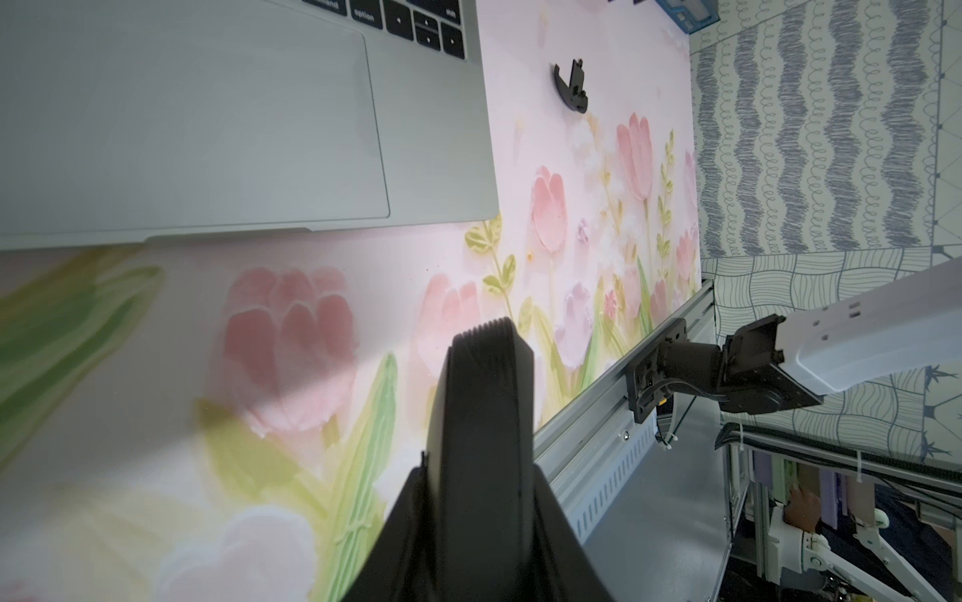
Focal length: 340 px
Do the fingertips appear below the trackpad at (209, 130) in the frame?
yes
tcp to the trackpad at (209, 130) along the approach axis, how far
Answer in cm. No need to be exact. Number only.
8
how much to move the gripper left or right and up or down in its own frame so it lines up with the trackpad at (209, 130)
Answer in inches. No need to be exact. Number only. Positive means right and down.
[-4, -3]
